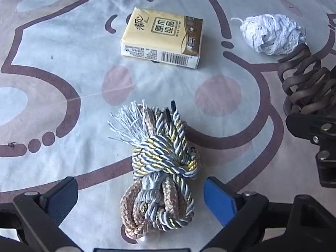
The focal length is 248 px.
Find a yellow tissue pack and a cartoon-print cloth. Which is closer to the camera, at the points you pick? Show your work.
Yellow tissue pack: at (164, 42), depth ~ 21.7 cm
Cartoon-print cloth: at (9, 54), depth ~ 24.9 cm
Depths: 21.7 < 24.9
Answer: yellow tissue pack
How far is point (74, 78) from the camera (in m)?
0.230
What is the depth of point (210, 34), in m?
0.257
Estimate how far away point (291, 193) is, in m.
0.180
